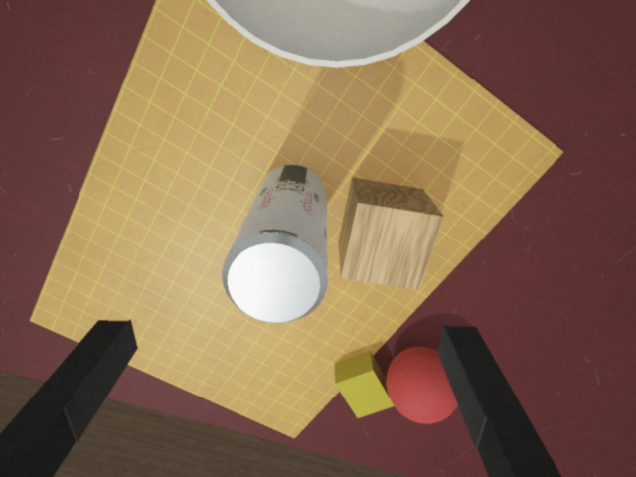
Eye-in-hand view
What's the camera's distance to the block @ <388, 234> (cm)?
25.5

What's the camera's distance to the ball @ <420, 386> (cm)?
32.0

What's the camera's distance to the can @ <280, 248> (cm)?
17.6

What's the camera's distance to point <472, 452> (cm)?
44.1

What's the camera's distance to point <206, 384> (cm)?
39.7

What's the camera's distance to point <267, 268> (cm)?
18.1

